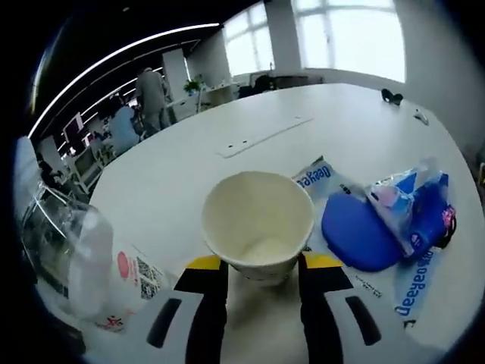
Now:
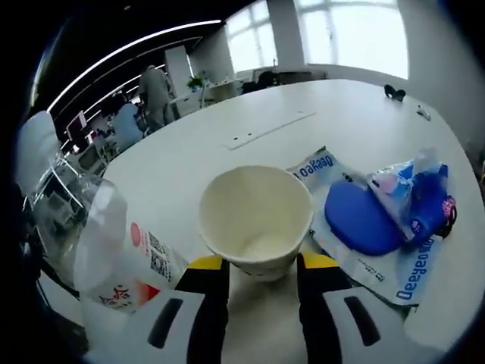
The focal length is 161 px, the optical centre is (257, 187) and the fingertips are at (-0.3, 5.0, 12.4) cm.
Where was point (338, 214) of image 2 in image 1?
[335, 228]
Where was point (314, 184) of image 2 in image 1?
[312, 196]
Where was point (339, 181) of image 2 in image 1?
[337, 193]
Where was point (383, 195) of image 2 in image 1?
[383, 208]
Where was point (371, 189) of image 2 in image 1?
[370, 201]
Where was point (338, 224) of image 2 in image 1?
[335, 239]
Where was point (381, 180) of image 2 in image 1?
[380, 193]
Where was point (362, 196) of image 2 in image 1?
[360, 208]
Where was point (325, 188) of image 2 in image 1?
[323, 200]
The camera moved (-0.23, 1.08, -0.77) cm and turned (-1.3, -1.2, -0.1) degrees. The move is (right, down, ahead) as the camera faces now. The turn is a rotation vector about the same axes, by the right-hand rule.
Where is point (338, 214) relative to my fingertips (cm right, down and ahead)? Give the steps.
Match in image 1: (335, 228)
Lens distortion: too large to triangulate
Estimated depth ≈ 15.1 cm
Right of the camera ≈ 8.4 cm
Down from the camera ≈ 2.8 cm
Offset = (right, down, depth) − fingertips = (8.4, 2.8, 15.1) − (-0.3, 5.0, 12.4) = (8.7, -2.2, 2.7) cm
Is that point where the fingertips would close? no
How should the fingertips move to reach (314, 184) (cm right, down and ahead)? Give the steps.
Match in image 1: (312, 196)
Lens distortion: small
Corrected for the turn = (312, 196) rotated by (1.3, 1.2, 0.1) degrees = (316, 192)
Parallax in y = 192 − 184 = 8 px, too small to triangulate
Estimated depth ≈ 18.9 cm
Right of the camera ≈ 6.9 cm
Down from the camera ≈ -0.3 cm
Offset = (right, down, depth) − fingertips = (6.9, -0.3, 18.9) − (-0.3, 5.0, 12.4) = (7.2, -5.3, 6.5) cm
Is that point where the fingertips would close? no
